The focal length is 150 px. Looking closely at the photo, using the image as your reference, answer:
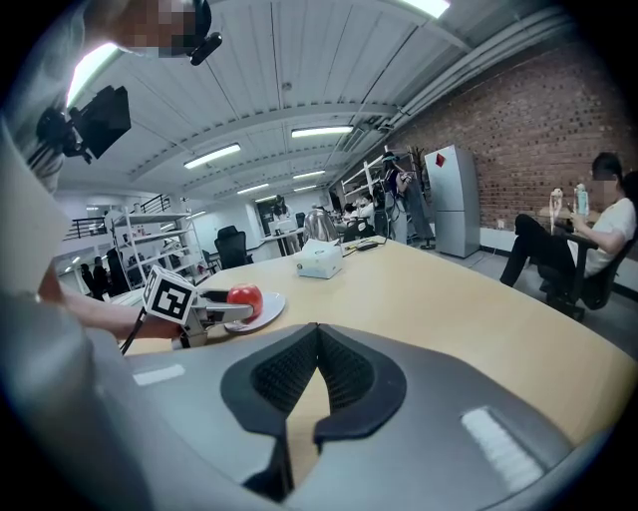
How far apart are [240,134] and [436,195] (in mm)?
3507

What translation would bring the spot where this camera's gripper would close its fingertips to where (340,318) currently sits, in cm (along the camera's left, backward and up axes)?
(-4.4, -14.9, -6.9)

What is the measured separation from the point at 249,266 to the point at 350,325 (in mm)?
710

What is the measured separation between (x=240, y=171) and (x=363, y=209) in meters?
3.48

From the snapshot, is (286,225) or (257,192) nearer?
(286,225)

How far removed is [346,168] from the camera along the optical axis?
15.487 ft

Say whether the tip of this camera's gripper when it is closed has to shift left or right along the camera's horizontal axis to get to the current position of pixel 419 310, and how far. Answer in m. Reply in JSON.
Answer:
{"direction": "right", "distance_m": 0.175}

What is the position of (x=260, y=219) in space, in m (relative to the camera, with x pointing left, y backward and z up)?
(1.986, -4.846, 1.072)

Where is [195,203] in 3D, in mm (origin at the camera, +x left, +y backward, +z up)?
(4423, -4381, 1707)

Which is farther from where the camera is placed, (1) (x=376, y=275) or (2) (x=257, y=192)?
(2) (x=257, y=192)

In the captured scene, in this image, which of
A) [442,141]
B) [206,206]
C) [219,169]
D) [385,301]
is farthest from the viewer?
[206,206]

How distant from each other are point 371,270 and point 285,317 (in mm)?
264

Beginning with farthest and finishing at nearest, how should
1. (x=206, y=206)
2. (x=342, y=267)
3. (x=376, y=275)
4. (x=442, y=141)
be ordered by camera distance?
(x=206, y=206)
(x=442, y=141)
(x=342, y=267)
(x=376, y=275)

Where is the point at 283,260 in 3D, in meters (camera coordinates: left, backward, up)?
(0.181, -0.747, -0.051)

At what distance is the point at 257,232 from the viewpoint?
496.9cm

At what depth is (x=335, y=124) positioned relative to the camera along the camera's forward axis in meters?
2.72

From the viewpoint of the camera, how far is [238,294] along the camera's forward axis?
27.7cm

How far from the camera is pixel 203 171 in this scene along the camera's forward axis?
10.242 ft

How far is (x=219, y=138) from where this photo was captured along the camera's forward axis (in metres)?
2.10

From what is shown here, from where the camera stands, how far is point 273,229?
2.53 m

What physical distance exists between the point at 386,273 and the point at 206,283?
0.78m

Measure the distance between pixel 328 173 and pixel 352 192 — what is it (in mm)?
1191

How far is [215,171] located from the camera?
3427 mm

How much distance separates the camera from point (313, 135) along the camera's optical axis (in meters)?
3.09

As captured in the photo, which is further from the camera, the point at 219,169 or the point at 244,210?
the point at 244,210

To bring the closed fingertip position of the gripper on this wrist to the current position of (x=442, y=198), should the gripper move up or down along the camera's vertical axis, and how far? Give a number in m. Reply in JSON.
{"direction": "up", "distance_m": 0.783}

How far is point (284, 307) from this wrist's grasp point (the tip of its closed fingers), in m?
0.25
